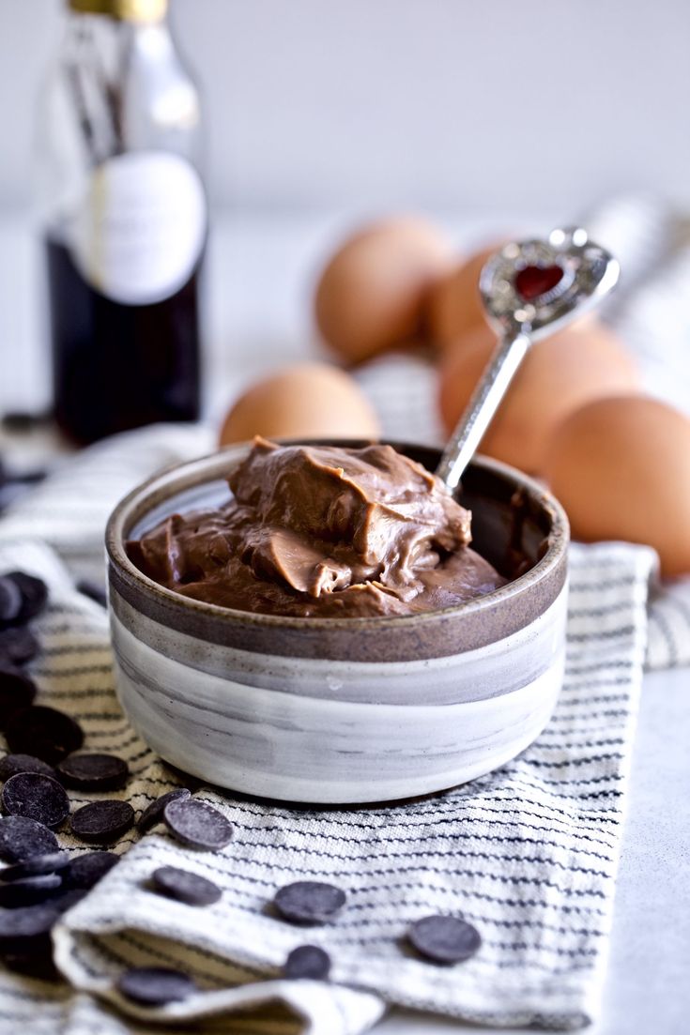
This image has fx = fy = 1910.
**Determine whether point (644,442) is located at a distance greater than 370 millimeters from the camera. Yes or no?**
yes

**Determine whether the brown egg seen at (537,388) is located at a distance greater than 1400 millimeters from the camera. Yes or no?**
no

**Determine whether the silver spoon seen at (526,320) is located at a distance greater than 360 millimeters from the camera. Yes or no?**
yes

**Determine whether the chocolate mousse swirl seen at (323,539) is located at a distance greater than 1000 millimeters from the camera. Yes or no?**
no

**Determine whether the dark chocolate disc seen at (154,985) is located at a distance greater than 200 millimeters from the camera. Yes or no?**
yes

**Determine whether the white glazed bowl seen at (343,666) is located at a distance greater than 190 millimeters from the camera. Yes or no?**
yes

